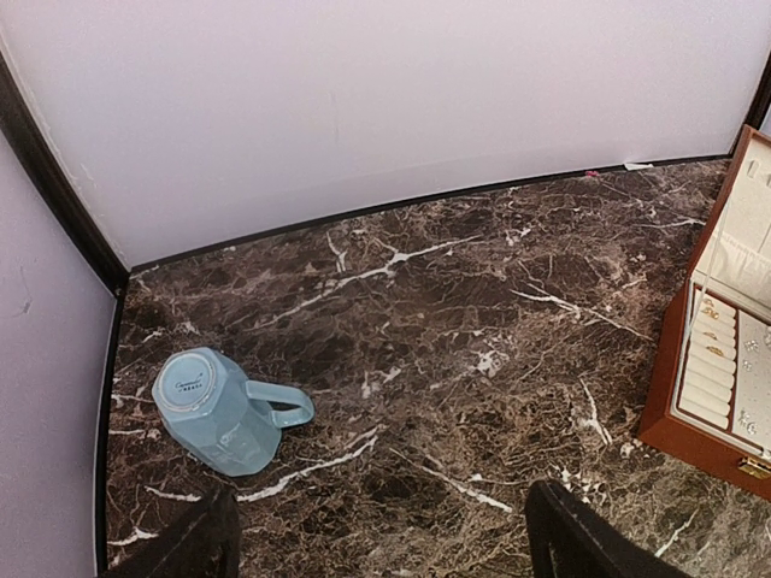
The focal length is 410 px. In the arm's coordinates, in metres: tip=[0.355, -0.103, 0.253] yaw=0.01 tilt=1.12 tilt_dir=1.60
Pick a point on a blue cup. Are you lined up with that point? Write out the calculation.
Blue cup: at (216, 410)
Where the gripper would land, going straight down: (401, 559)
Offset right in the picture ≈ -0.120 m
Offset up in the picture ≈ 0.088 m
Picture right, in the arm's axes = (cos(yaw), sin(yaw)) = (cos(0.01), sin(0.01)) = (1.000, 0.010)
Picture up, in the arm's axes = (-sin(yaw), cos(yaw)) = (-0.010, 1.000)
Move = offset right * picture right + offset up * picture up = -0.120 * (1.000, 0.010) + 0.088 * (-0.010, 1.000) = (-0.121, 0.087) m
New position = tip + move = (0.355, -0.103) + (-0.121, 0.087) = (0.234, -0.016) m
Distance to move = sqrt((-0.121)^2 + 0.087^2) = 0.149 m
Lined up (within 0.02 m)? 0.149 >= 0.02, so no
